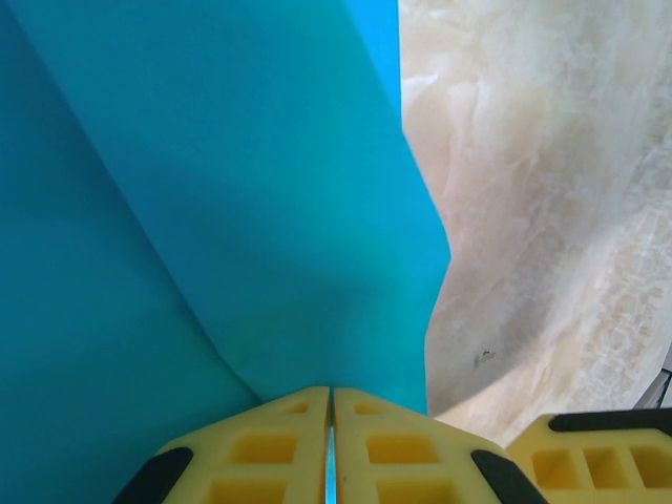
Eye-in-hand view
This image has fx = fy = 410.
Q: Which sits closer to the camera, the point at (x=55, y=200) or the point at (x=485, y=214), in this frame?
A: Pretty sure it's the point at (x=55, y=200).
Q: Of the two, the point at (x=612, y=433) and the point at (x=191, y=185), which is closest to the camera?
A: The point at (x=191, y=185).
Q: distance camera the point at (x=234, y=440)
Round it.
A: The depth is 7 cm.
